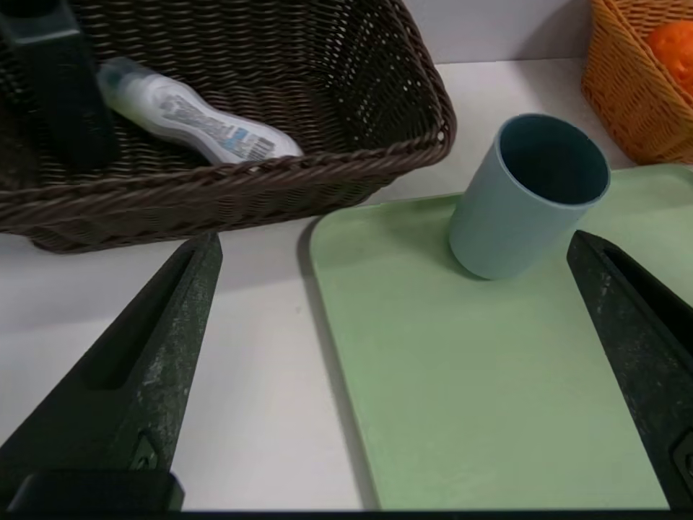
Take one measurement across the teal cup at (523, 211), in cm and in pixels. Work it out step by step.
Actual size ~ 11.6 cm
Edges: (487, 278), (572, 125)
Size in the image = sqrt((572 - 487)**2 + (278 - 125)**2) = 175 px
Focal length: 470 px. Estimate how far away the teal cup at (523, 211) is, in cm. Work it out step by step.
Depth = focal length * actual size / size in the image = 470 * 11.6 / 175 = 31.2 cm
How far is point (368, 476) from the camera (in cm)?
27.4
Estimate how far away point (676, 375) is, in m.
0.081
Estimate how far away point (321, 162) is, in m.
0.260
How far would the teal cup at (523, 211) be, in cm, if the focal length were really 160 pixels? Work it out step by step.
Depth = focal length * actual size / size in the image = 160 * 11.6 / 175 = 10.6 cm
